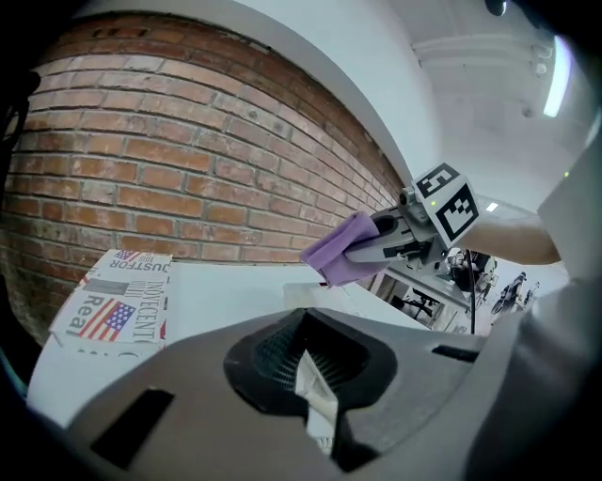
- Between point 407,271 and the cloth located at 339,249, which is at greater depth? Use a full sentence.
- Of point 407,271 and the cloth located at 339,249, the more distant from the viewpoint is point 407,271.
- Is point 257,135 in front of point 430,285, as seen from the camera?
- Yes.
- Which object, point 280,122 or point 419,260, has more distance to the camera? Use a full sentence.
- Between point 280,122 and point 419,260, the greater distance from the camera belongs to point 280,122.
- What's the distance from my viewpoint to point 373,147? Roughly is fine. Use a full sentence.
- From where the picture was taken, point 373,147 is about 67 centimeters away.
